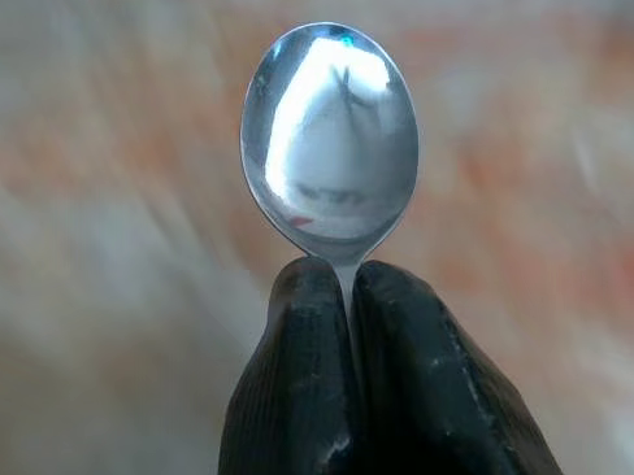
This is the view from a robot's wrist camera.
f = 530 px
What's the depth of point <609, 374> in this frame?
Roughly 15.8cm from the viewpoint.
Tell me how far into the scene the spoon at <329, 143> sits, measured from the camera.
The spoon at <329, 143> sits about 12.1cm away.
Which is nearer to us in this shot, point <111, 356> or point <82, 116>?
Going with point <111, 356>.
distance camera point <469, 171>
Roughly 23.2cm.
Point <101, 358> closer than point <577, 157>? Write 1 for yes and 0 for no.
1
